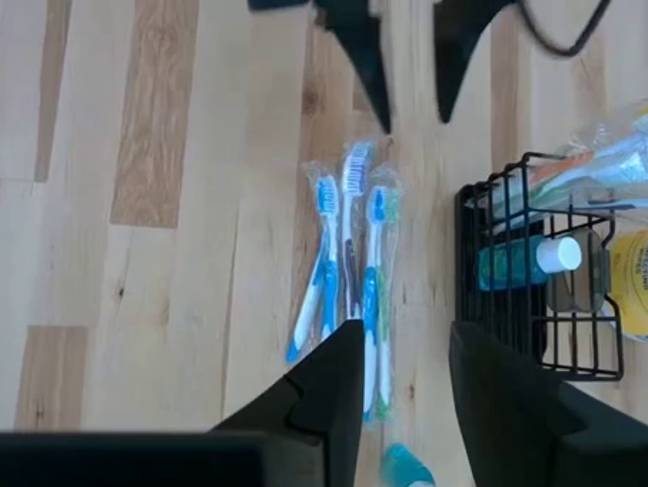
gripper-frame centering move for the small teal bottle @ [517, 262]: 10.2 centimetres right, 6.7 centimetres down
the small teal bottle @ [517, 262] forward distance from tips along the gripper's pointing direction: 22.4 centimetres
